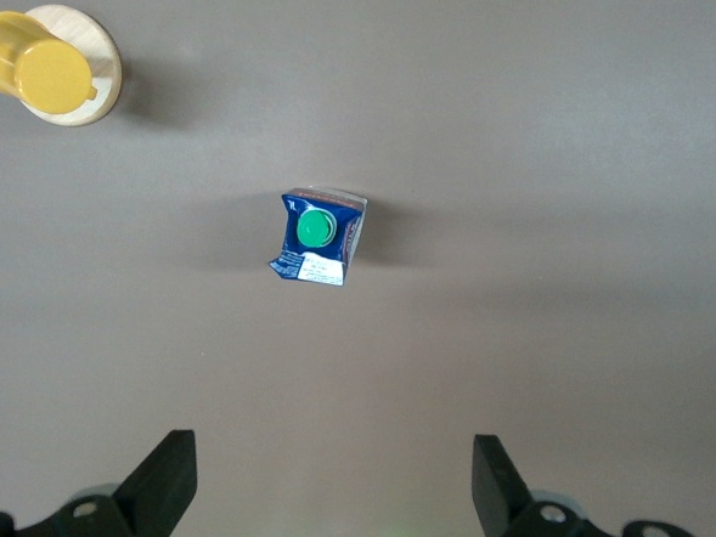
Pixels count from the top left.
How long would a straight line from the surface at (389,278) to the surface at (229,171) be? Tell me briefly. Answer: About 24.1 cm, straight-line.
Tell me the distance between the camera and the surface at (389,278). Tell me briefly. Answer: Close to 61.1 cm.
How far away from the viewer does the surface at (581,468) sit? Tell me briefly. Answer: Roughly 66.4 cm.
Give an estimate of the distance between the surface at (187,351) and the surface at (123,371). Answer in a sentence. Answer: They're about 9.7 cm apart.
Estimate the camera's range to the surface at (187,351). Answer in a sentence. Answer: It's 63.9 cm away.
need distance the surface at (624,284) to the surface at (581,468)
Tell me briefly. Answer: Estimated: 27.6 cm.
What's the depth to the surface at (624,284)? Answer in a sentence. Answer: I'd say 60.6 cm.
